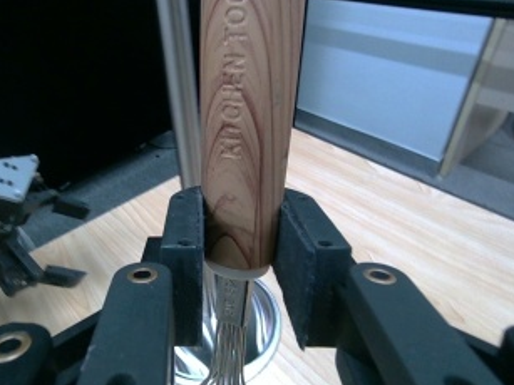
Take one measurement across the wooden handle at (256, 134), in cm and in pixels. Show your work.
Physical size ~ 2.1 cm
Edges: (204, 134), (289, 135)
Size in the image = sqrt((289 - 204)**2 + (135 - 134)**2) = 85 px
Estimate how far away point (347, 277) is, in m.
0.072
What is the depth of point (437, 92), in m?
1.306
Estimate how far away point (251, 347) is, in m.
0.353
